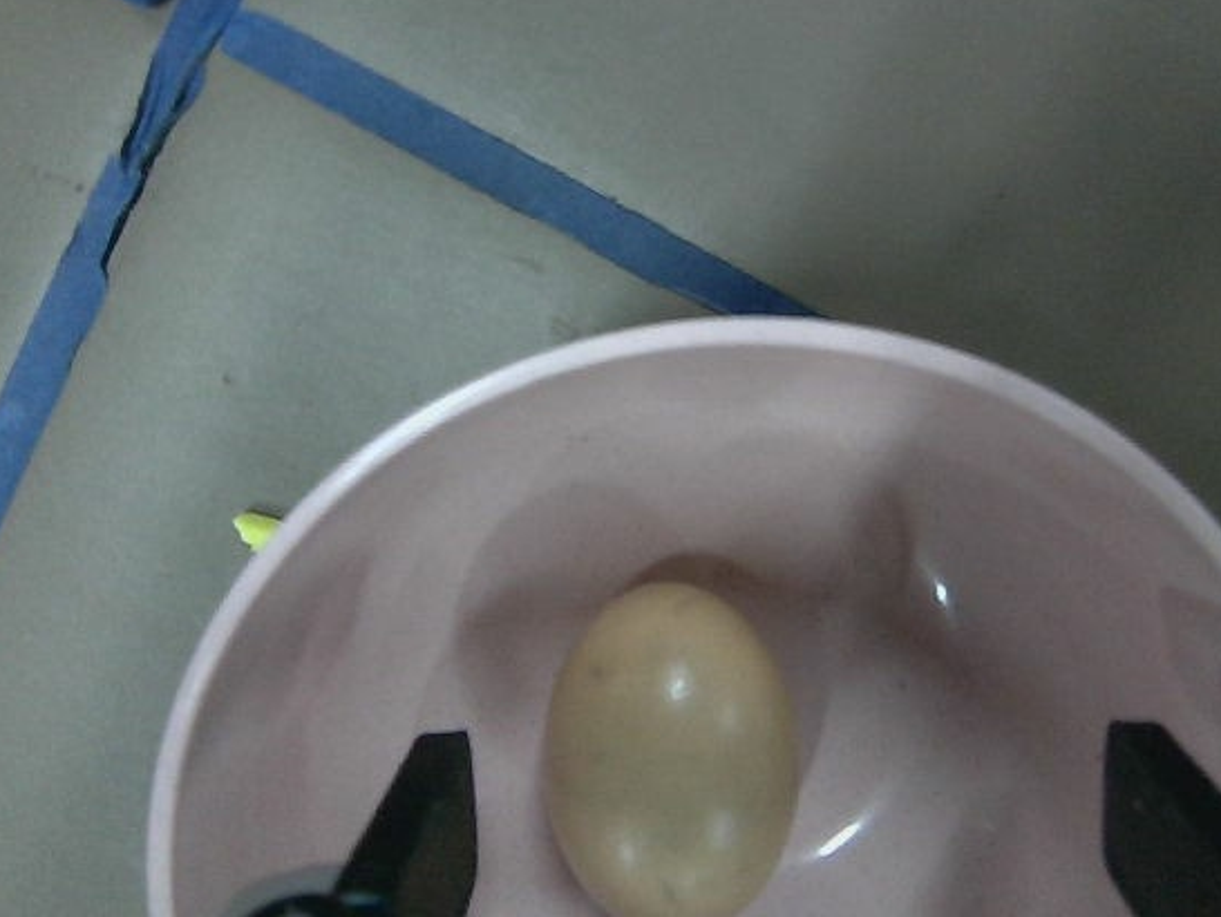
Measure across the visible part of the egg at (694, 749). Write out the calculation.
True size ~ 4.2 cm
Opposite edges: (544, 749), (797, 749)
Size in pixels = 797 - 544 = 253 px
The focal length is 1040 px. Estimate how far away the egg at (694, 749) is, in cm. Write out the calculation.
Depth = focal length * true size / size in pixels = 1040 * 4.2 / 253 = 17.3 cm
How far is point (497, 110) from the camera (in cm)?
18.5
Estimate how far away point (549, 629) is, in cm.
18.9
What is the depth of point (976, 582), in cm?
17.5
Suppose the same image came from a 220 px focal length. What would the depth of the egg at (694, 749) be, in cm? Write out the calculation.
Depth = focal length * true size / size in pixels = 220 * 4.2 / 253 = 3.7 cm
